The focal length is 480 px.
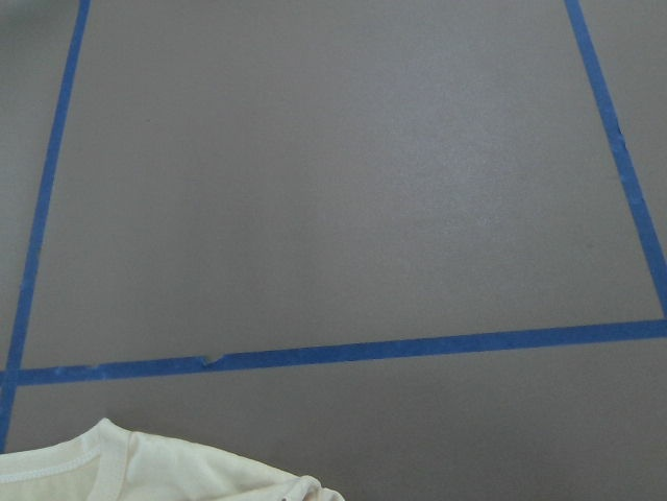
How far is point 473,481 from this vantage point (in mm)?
248

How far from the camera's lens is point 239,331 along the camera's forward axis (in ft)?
0.960

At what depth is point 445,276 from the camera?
0.291m

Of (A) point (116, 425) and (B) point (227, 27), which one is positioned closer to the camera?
(A) point (116, 425)

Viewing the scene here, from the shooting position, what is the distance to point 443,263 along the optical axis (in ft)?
0.964

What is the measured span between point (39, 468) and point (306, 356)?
163mm

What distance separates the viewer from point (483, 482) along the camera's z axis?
0.811ft

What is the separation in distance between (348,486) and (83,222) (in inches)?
9.76

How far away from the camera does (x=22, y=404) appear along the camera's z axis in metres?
0.292

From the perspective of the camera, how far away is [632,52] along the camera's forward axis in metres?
0.335

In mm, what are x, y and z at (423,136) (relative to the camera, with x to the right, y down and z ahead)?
(61, -77, 330)

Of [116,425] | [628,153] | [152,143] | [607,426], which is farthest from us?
[152,143]

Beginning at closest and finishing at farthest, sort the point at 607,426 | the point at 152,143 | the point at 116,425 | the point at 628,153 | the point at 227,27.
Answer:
the point at 607,426 → the point at 116,425 → the point at 628,153 → the point at 152,143 → the point at 227,27

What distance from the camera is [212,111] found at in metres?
0.362

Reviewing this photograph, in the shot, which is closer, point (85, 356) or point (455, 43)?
point (85, 356)

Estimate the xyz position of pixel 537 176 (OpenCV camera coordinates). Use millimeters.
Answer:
(129, -46, 308)

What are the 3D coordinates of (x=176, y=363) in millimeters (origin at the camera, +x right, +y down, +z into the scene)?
(-95, 69, 290)

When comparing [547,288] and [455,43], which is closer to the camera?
[547,288]

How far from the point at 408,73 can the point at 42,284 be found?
294mm

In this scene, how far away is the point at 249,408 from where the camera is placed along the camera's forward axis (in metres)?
0.275

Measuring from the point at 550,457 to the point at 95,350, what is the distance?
269 millimetres

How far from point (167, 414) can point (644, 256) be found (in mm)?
292

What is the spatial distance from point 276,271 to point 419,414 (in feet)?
0.393
